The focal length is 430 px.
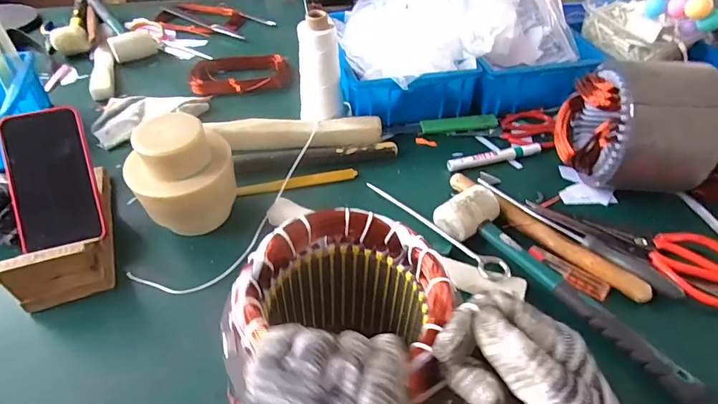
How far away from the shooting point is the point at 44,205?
475mm

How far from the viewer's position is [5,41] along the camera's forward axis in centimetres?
63.1

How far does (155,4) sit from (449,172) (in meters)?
0.846

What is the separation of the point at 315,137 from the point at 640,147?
410 mm

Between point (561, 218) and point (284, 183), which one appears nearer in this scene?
point (561, 218)

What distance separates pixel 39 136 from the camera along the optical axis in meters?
0.480

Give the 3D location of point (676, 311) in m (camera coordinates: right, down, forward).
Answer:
(0.352, 0.121, 0.480)

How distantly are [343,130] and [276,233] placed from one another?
0.350 meters

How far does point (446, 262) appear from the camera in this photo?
0.460m

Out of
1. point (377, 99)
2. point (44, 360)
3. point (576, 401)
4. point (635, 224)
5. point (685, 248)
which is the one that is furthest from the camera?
point (377, 99)

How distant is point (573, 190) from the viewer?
0.571m

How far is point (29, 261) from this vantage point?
0.408 metres

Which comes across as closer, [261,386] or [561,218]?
[261,386]

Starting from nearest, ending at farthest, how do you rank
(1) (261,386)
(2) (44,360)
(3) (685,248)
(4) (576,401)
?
(4) (576,401)
(1) (261,386)
(2) (44,360)
(3) (685,248)

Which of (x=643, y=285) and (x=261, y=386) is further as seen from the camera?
(x=643, y=285)

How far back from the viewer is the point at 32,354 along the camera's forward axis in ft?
1.410

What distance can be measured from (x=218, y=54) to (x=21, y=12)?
471mm

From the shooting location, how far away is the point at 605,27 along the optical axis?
703 millimetres

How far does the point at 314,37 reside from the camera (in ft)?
1.886

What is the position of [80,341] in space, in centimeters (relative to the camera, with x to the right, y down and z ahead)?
(-27.8, 13.9, 43.2)

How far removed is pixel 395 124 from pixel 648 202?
1.167 ft

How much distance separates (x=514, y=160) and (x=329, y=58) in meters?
0.299

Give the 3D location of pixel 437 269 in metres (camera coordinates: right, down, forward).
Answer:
(0.049, 0.042, 0.270)
